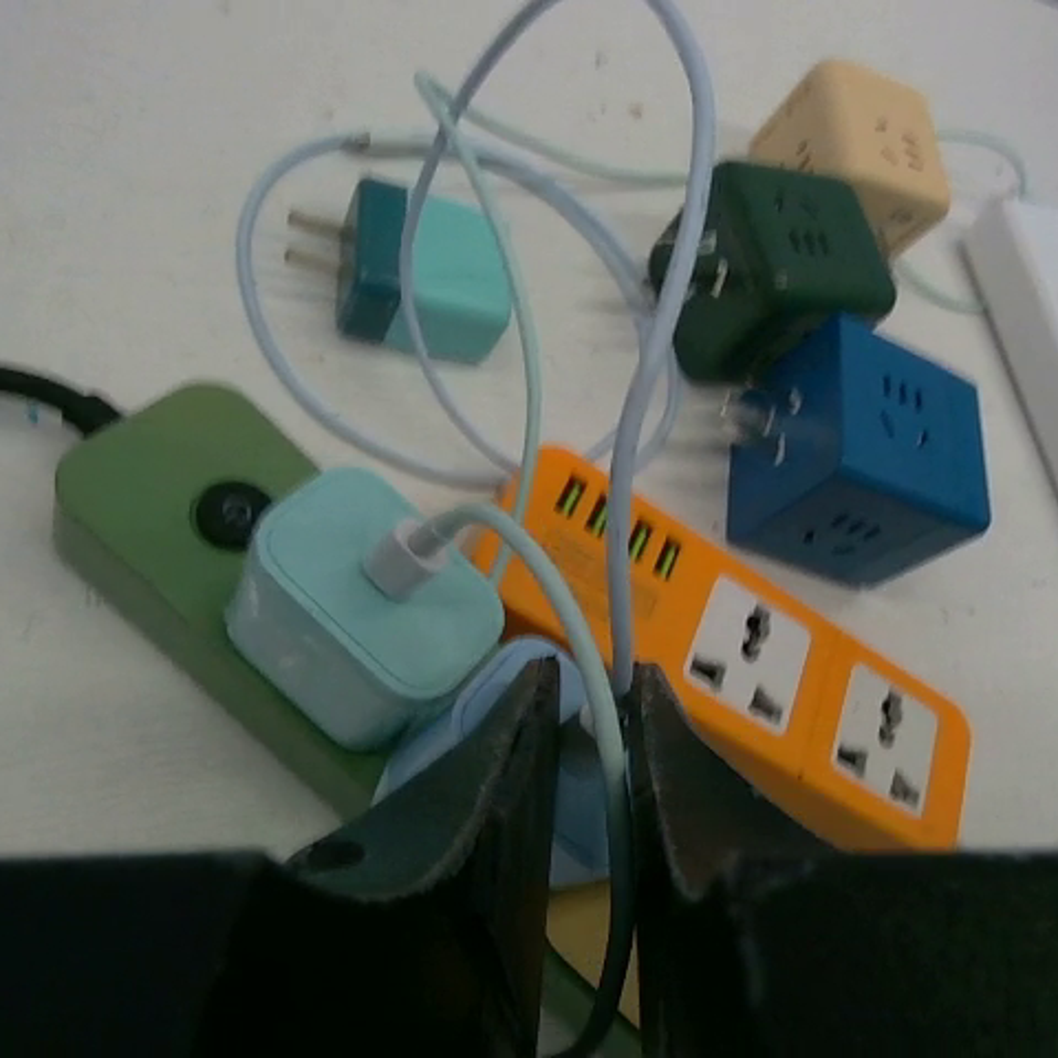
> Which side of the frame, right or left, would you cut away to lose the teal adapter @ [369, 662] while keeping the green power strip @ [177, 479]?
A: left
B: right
B
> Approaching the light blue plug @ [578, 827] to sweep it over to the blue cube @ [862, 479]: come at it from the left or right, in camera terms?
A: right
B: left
B
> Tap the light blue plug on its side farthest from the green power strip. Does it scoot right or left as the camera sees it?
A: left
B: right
A
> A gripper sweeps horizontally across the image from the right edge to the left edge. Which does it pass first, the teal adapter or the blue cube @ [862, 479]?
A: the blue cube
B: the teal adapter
A
